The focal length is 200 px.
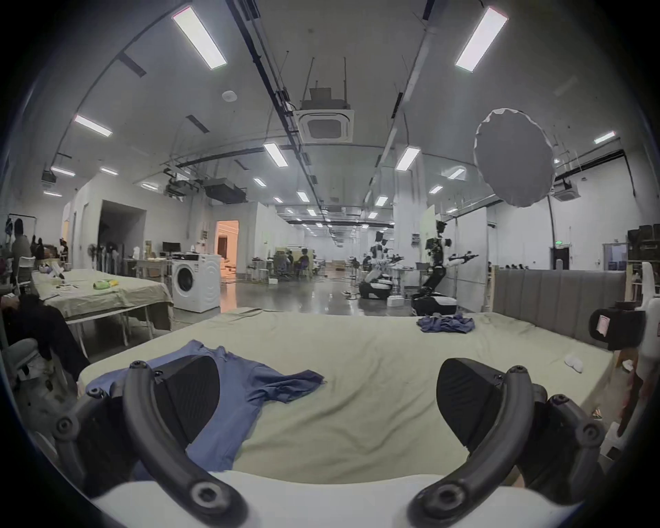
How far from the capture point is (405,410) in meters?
0.348

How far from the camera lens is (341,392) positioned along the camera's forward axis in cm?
43.7

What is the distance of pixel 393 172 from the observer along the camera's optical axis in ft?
22.722

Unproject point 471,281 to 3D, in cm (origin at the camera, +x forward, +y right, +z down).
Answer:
(283.6, 248.1, 28.9)

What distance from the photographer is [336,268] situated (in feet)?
26.143

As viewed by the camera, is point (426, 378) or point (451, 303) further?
point (451, 303)

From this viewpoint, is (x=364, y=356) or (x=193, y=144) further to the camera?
(x=193, y=144)

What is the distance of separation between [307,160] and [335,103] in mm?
5270

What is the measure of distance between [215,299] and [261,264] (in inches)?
178.13

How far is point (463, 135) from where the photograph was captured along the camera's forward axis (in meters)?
4.551

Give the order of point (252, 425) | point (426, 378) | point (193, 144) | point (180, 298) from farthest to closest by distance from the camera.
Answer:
point (193, 144), point (180, 298), point (426, 378), point (252, 425)

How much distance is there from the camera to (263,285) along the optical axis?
235.05 inches

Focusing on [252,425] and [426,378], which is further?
[426,378]

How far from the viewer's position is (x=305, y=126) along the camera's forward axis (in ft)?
9.916

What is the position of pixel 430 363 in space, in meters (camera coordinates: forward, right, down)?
(0.571, 0.354, 0.347)

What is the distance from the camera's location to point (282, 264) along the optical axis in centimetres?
722.3

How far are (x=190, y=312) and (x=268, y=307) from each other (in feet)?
4.687

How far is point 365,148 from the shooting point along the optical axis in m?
6.488

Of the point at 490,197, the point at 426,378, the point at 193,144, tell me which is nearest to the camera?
the point at 426,378

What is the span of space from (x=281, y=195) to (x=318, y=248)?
9.585ft

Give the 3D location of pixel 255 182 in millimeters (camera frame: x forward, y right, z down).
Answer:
(7774, -3302, -3646)

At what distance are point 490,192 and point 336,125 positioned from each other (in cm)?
851.0

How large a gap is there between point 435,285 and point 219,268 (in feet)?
11.286
